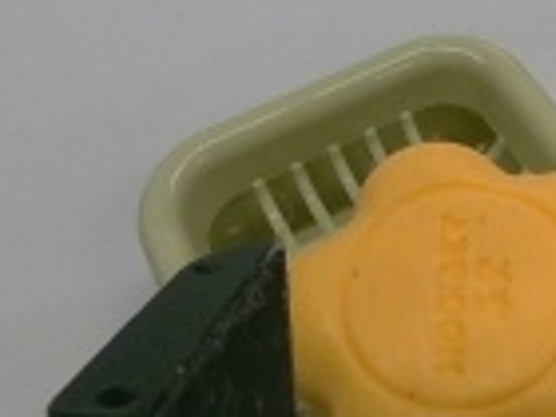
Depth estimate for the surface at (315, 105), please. 18.3 centimetres
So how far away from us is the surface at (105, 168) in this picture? 22.6 centimetres
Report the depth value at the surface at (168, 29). 24.8 centimetres
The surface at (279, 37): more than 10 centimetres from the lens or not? yes
